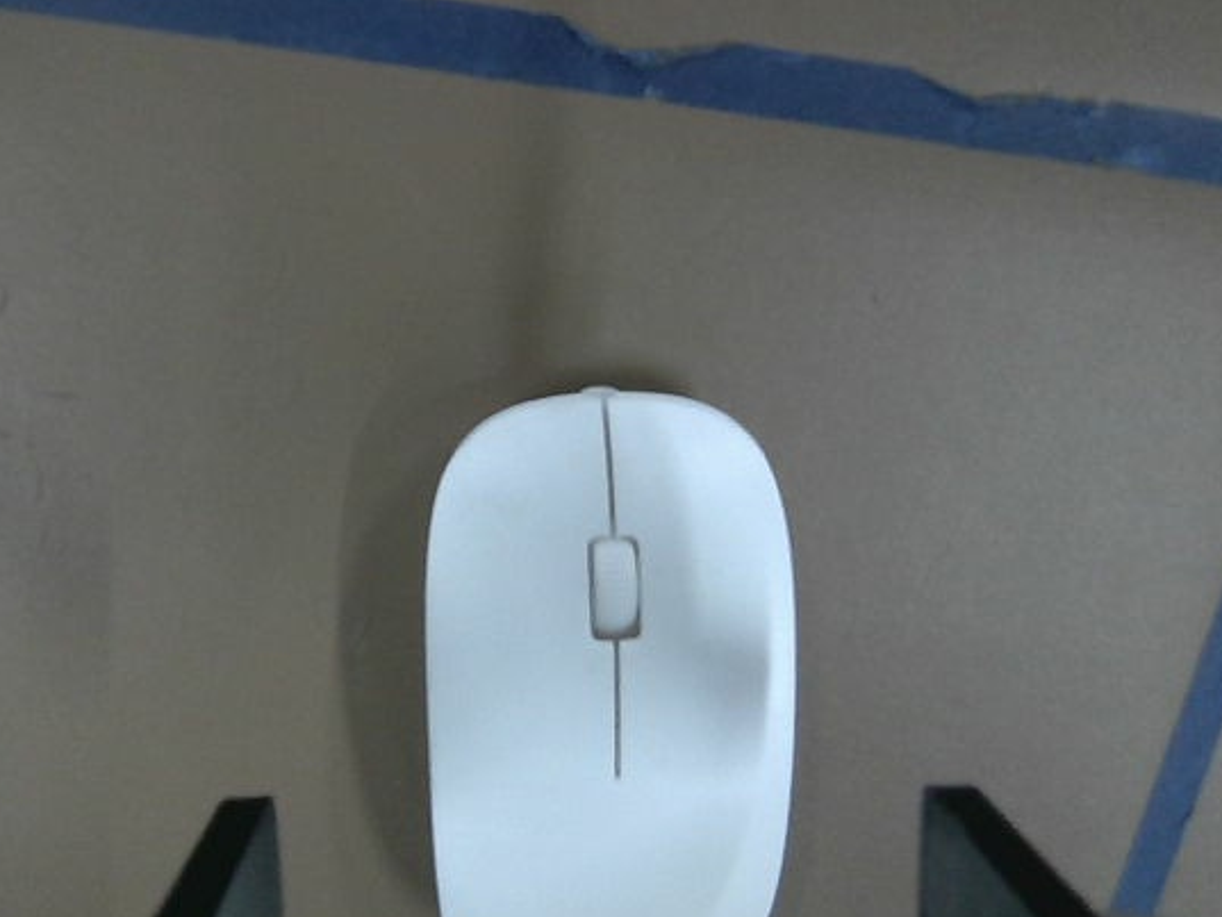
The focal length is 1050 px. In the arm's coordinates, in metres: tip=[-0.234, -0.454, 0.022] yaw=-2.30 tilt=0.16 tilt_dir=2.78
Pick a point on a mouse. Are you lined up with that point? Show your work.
Mouse: pixel (613, 651)
Spot straight below the gripper: (589, 798)
Offset right in the image ≈ 0.003 m
Offset up in the image ≈ 0.025 m
Image right, in the arm's axes = (cos(yaw), sin(yaw)) = (cos(-2.30), sin(-2.30)) = (-0.666, -0.746)
Image up, in the arm's axes = (-sin(yaw), cos(yaw)) = (0.746, -0.666)
Move = offset right · image right + offset up · image up = 0.003 · (-0.666, -0.746) + 0.025 · (0.746, -0.666) = (0.017, -0.019) m
Target = tip + move = (-0.234, -0.454) + (0.017, -0.019) = (-0.217, -0.473) m
Distance to move = √(0.017² + (-0.019)²) = 0.025 m
Lined up (within 0.02 m)? 0.025 ≥ 0.02, so no
